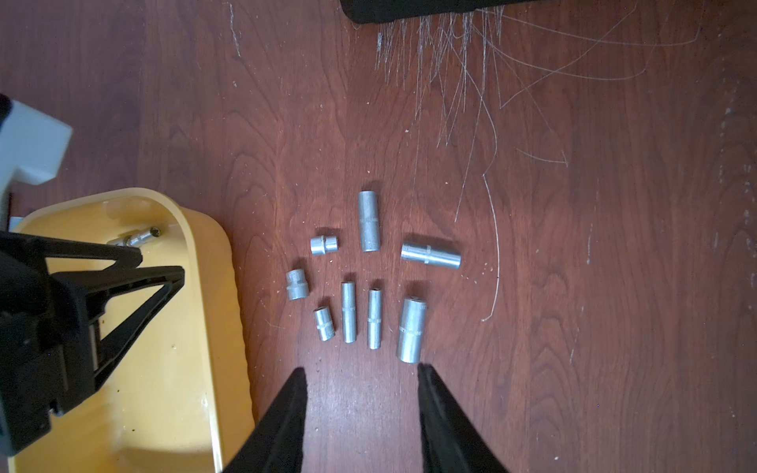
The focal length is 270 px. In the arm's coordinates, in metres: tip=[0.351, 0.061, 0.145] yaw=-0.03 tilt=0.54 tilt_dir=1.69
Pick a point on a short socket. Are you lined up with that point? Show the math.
Short socket: at (298, 291)
Going straight down, the gripper lands at: (382, 309)
Offset right in the image: about -0.070 m
Offset up in the image: about 0.013 m
Image right, in the arm's axes = (cos(yaw), sin(yaw)) = (cos(-0.03), sin(-0.03)) = (1.000, -0.030)
Image up, in the arm's axes = (-sin(yaw), cos(yaw)) = (0.030, 1.000)
Move = offset right * image right + offset up * image up = -0.070 * (1.000, -0.030) + 0.013 * (0.030, 1.000) = (-0.070, 0.015) m
New position = tip + move = (0.351, 0.061) + (-0.070, 0.015) = (0.281, 0.076) m
Distance to move = sqrt((-0.070)^2 + 0.015^2) = 0.072 m
Lined up (within 0.02 m)? 0.072 >= 0.02, so no
